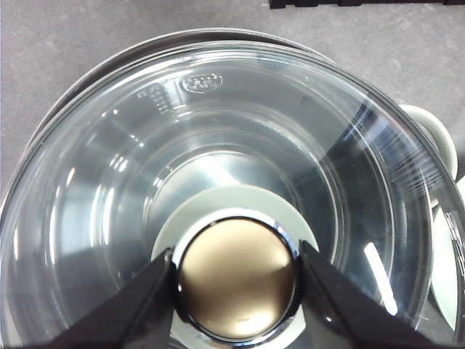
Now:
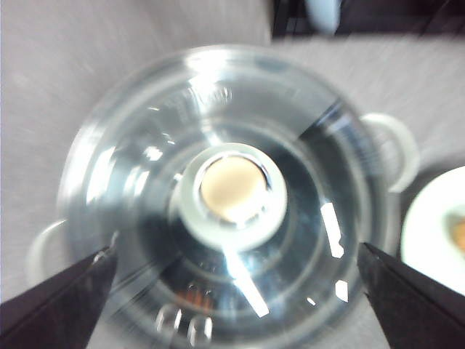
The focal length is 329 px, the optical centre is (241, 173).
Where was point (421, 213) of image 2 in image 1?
hidden
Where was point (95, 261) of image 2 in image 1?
on the gripper
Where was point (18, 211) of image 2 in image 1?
out of view
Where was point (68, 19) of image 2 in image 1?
out of view
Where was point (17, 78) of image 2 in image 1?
out of view
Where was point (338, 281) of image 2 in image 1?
hidden
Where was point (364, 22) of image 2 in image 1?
out of view
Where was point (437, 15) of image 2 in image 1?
out of view
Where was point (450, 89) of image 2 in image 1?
out of view
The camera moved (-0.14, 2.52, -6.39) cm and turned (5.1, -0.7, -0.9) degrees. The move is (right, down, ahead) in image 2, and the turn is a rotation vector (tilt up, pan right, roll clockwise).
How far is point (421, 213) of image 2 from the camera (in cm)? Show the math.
In image 1: hidden, so can't triangulate
Depth by eye ≈ 38.5 cm
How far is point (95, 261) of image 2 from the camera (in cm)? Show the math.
In image 1: it moves with the camera, so can't triangulate
Depth by eye ≈ 9.1 cm
